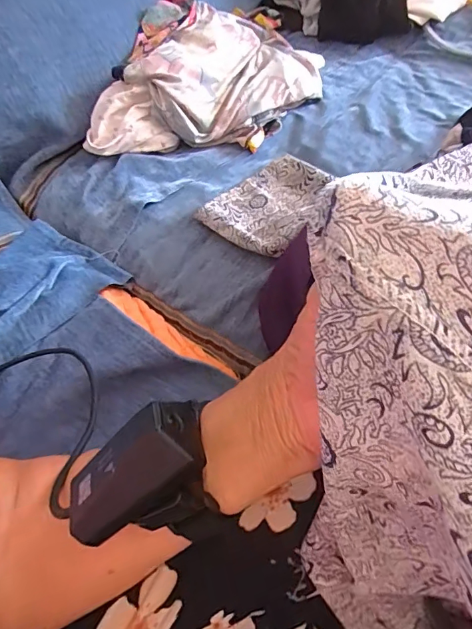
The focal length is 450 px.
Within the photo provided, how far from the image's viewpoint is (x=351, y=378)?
15.5 cm

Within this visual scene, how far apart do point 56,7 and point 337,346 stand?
56.5cm

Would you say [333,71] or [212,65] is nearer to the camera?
[212,65]

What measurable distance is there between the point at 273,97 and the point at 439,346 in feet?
1.591

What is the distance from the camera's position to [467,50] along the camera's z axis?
58.5 centimetres

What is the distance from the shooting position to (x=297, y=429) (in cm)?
21.4

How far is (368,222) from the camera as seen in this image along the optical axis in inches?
5.62

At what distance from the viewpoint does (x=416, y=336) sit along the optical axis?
5.30 inches

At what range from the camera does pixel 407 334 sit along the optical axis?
136 millimetres

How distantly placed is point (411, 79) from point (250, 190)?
0.293 m

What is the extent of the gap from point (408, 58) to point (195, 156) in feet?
1.185

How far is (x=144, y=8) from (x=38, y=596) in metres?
0.623

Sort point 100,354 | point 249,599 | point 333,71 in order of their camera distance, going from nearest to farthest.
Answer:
point 249,599
point 100,354
point 333,71

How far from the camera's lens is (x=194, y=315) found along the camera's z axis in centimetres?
45.7

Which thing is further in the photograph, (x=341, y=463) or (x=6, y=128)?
(x=6, y=128)

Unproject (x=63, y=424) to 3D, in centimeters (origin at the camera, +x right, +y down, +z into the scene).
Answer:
(-14.8, 9.3, 40.4)

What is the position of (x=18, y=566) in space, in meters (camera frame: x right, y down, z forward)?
(-0.113, 0.131, 0.253)

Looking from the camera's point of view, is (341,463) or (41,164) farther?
(41,164)

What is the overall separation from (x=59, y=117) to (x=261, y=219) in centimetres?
28.3

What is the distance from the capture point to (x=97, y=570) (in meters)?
0.252

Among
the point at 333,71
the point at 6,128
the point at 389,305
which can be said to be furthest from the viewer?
the point at 333,71

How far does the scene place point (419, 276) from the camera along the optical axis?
139mm

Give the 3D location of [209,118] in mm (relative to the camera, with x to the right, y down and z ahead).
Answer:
(-31, -240, 526)
